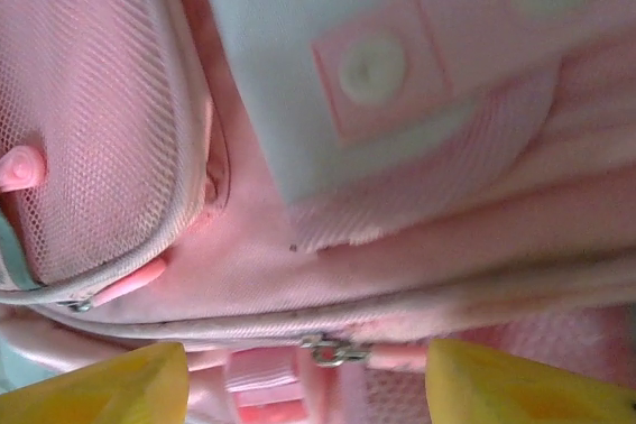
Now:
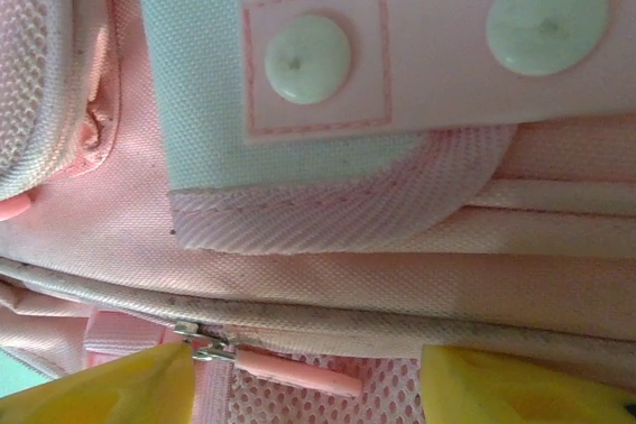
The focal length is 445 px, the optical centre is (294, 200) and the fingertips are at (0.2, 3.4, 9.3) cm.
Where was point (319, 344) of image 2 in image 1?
[440, 322]
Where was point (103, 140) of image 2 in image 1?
[220, 192]
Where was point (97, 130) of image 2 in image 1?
[214, 185]
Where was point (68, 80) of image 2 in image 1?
[194, 142]
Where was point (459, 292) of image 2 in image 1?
[560, 226]
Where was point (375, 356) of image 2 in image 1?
[501, 316]
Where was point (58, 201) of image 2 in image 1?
[189, 255]
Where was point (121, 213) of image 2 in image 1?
[244, 246]
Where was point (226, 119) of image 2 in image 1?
[318, 135]
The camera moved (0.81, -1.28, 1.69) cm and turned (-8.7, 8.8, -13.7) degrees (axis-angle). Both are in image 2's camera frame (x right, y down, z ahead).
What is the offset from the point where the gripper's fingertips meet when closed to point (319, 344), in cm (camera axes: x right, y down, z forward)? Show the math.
In image 1: (440, 322)
Lens distortion: small
Without the rotation = (440, 322) rotated by (8.7, -8.8, 13.7) degrees = (342, 270)
Parallax in y = 270 - 344 = -74 px
Pixels from centre = 270 - 200 = 70 px
Depth = (focal length × move down - pixels from centre × move ahead) / parallax = (445 × (-1.28) - 70 × 1.69) / (-74) = (-569.6 - 118.3) / (-74) = -687.9 / (-74) = 9.3 cm
Right of the camera = (x - centre x) × depth / focal length = (319 - 294) × 9.3 / 445 = 0.5 cm
Down from the camera = (y - centre y) × depth / focal length = (344 - 200) × 9.3 / 445 = 3.0 cm
Offset = (right, down, depth) - fingertips = (0.5, 3.0, 9.3) - (0.2, 3.4, 9.3) = (0.3, -0.4, 0.0) cm
Between the fingers? yes
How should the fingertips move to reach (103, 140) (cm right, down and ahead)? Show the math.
In image 1: (220, 192)
Lens distortion: small
Without the rotation = (220, 192) rotated by (8.7, -8.8, 13.7) degrees = (159, 96)
Parallax in x = 159 - 103 = 56 px
Pixels from centre = 159 - 294 = -135 px
Depth = (focal length × move right - pixels from centre × move ahead) / parallax = (445 × 0.81 - (-135) × 1.69) / 56 = (360.45 - (-228.15)) / 56 = 588.6 / 56 = 10.5 cm
Right of the camera = (x - centre x) × depth / focal length = (103 - 294) × 10.5 / 445 = -4.5 cm
Down from the camera = (y - centre y) × depth / focal length = (140 - 200) × 10.5 / 445 = -1.4 cm
Offset = (right, down, depth) - fingertips = (-4.5, -1.4, 10.5) - (0.2, 3.4, 9.3) = (-4.7, -4.8, 1.2) cm
Between the fingers? no
